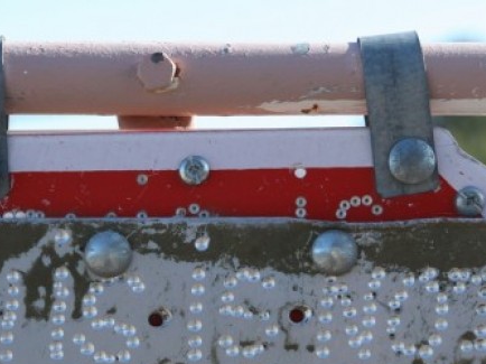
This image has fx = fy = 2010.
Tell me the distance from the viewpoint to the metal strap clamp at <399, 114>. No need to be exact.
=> 33 in
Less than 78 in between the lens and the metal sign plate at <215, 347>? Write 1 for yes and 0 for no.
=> 1
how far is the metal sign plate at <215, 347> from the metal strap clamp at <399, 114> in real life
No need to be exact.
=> 5 in
